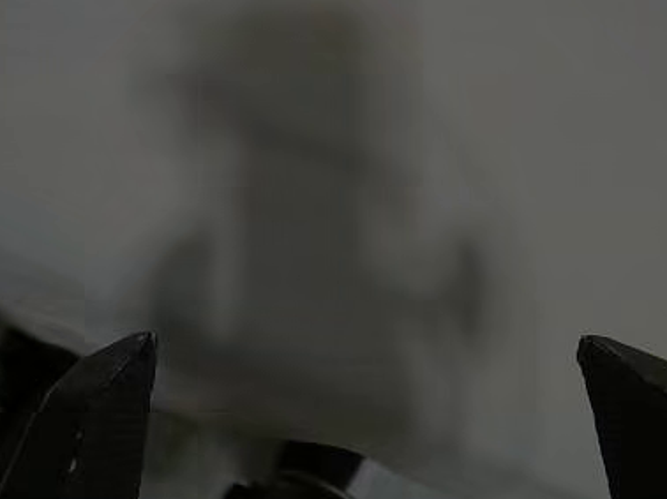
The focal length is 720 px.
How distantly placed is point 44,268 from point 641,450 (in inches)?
7.49

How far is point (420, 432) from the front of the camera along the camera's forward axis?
232mm

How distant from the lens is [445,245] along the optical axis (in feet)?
0.757

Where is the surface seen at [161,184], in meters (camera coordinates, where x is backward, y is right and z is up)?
(-0.226, -0.055, 0.021)

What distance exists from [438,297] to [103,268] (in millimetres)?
108

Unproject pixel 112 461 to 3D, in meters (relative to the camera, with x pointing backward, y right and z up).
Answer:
(-0.086, -0.027, -0.026)

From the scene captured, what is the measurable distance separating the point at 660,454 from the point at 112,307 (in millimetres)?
179

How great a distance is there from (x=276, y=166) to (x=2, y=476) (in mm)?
165

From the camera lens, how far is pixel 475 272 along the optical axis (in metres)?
0.230

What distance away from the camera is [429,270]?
0.230 meters

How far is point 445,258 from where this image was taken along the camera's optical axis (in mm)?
231

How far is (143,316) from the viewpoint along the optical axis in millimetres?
229

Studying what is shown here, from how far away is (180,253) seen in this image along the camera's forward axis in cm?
22.8

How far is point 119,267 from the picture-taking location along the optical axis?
22.7 cm

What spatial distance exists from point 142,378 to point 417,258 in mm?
141

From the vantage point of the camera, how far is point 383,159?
23.1 cm

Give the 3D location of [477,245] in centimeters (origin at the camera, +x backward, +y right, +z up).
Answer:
(-23.1, 4.6, 0.1)
